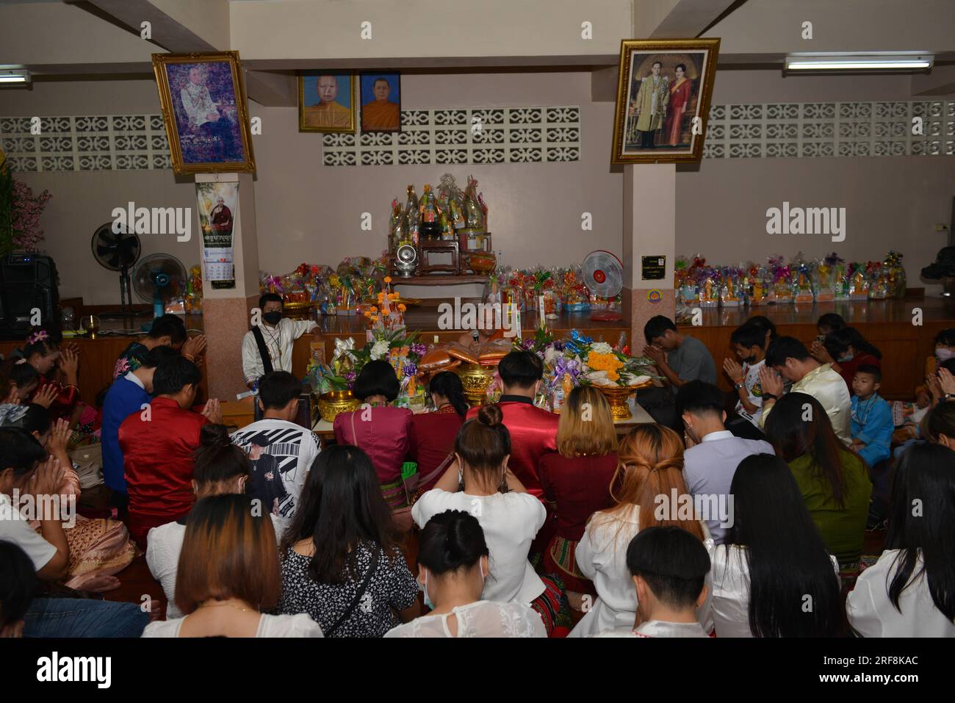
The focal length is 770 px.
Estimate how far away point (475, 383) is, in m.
5.113
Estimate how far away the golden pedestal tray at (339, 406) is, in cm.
502.7
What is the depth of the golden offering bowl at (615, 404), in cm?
497.7
